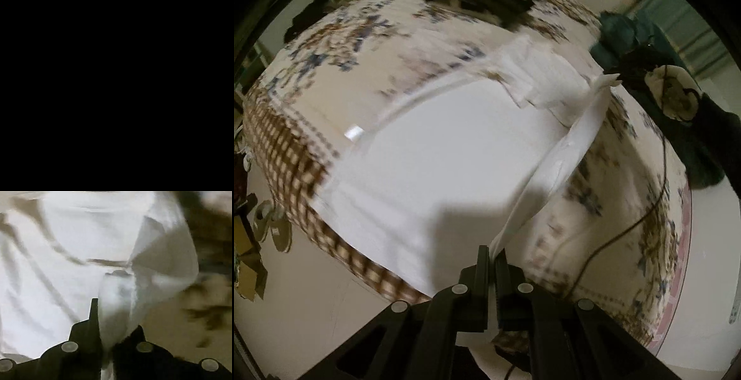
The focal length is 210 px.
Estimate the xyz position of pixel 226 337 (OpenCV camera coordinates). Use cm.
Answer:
(12.2, 6.2, 20.9)

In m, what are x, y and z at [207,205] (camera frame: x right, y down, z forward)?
(0.096, -0.079, 0.191)

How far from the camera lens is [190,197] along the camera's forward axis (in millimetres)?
197

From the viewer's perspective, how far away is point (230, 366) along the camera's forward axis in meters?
0.212

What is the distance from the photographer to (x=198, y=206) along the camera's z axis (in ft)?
0.642

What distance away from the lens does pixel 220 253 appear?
196 mm

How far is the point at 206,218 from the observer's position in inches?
7.67

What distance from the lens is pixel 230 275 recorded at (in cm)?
19.6

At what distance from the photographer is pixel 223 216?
187 millimetres

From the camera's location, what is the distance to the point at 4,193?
308mm

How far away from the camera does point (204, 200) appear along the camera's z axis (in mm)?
192
